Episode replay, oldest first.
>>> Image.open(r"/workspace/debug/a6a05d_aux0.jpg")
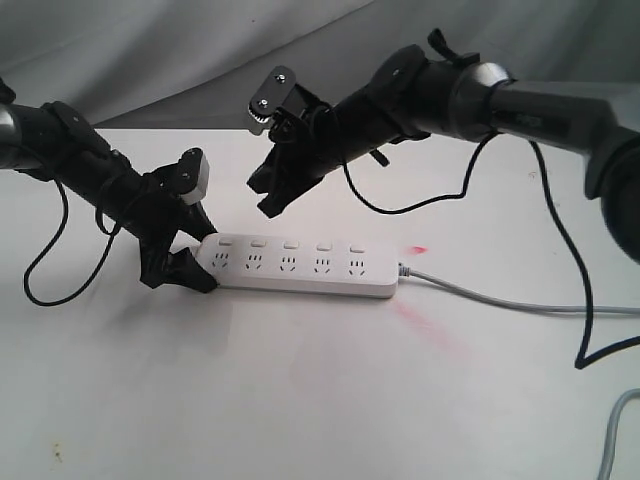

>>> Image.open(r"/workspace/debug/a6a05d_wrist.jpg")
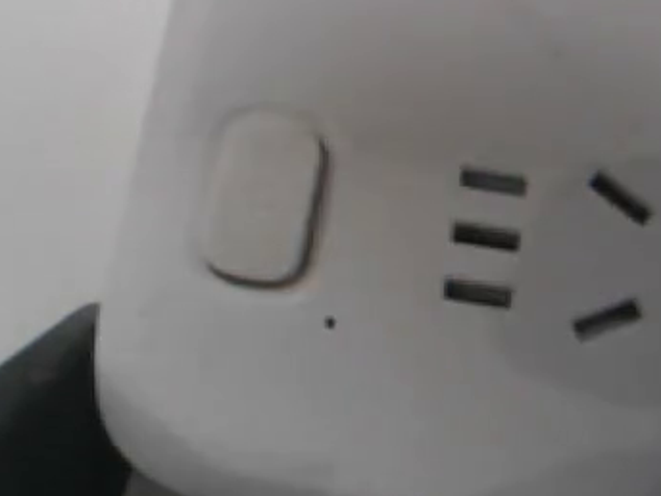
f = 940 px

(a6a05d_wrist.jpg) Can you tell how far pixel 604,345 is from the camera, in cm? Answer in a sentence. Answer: Pixel 604,345 sits about 9 cm away.
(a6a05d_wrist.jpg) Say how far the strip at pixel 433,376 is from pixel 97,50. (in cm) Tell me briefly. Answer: ~7 cm
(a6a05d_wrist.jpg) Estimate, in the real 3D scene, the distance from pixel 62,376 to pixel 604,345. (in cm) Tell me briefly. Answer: Somewhere around 5 cm.
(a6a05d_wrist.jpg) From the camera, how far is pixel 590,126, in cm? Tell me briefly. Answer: Close to 10 cm.
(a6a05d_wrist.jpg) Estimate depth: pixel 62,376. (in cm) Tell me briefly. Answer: 10 cm.
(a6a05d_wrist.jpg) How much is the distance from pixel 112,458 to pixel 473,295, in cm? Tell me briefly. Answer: Approximately 5 cm.
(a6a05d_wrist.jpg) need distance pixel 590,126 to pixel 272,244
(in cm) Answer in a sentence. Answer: My estimate is 4 cm.
